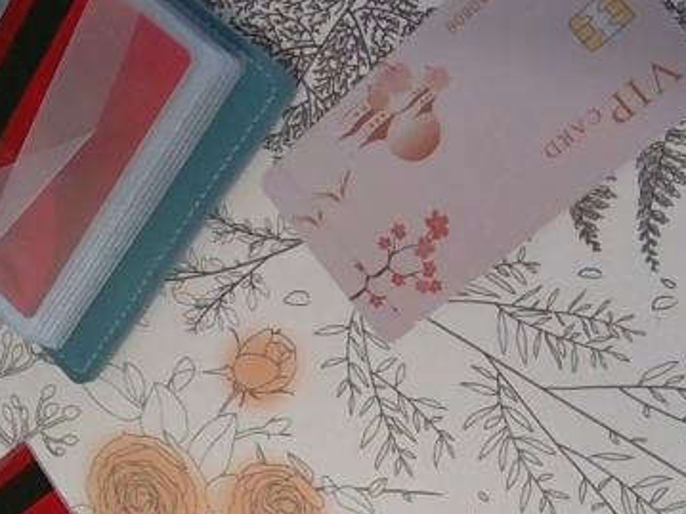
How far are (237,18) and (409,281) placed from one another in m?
0.080

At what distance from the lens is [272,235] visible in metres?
0.212

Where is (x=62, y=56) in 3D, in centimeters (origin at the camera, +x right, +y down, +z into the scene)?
(-7.3, -5.2, 21.3)

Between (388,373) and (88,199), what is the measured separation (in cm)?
9.0

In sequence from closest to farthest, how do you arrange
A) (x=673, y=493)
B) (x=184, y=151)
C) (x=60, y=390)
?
(x=673, y=493)
(x=184, y=151)
(x=60, y=390)

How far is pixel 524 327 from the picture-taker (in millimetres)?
195

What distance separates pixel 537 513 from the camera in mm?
196

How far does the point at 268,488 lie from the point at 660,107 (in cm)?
13.3

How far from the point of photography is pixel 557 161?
7.48 inches

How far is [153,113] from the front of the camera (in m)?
0.205

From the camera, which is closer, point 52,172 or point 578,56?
point 578,56

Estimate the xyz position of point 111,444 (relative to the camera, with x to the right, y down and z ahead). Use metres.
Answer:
(-0.067, 0.054, 0.231)

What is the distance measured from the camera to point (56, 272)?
0.217 metres

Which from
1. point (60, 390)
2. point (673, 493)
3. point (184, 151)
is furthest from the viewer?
point (60, 390)

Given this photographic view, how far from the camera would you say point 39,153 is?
216mm

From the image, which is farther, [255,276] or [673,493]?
[255,276]

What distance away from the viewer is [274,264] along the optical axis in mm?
213

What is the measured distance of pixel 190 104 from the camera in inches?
8.03

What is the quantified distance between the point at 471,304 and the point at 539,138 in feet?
0.135

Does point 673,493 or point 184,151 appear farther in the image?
point 184,151

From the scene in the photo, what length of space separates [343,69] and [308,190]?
30mm

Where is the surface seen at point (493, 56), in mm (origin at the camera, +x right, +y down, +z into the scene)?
(34, -45, 193)

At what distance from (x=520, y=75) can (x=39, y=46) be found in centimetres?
12.3
